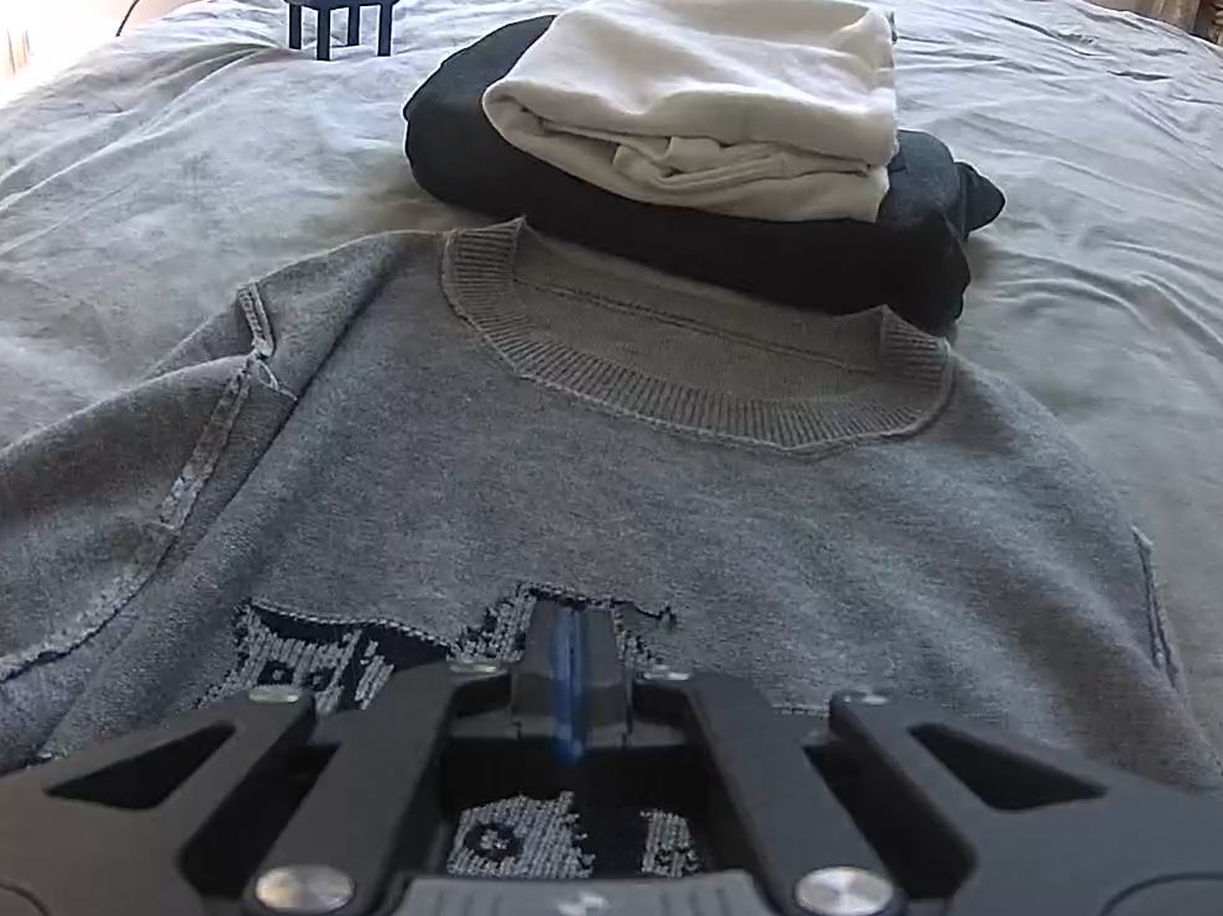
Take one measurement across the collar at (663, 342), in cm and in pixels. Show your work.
Real size ≈ 20.1 cm
Edges: (440, 290), (942, 409)
Apparent size = sqrt((942 - 440)^2 + (409 - 290)^2) = 516 px
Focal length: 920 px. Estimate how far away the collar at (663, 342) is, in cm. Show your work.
Depth = focal length * real size / apparent size = 920 * 20.1 / 516 = 35.8 cm
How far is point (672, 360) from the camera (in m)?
0.345
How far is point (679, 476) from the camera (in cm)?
29.3
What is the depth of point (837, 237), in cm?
36.9
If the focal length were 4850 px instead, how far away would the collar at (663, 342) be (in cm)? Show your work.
Depth = focal length * real size / apparent size = 4850 * 20.1 / 516 = 188.9 cm
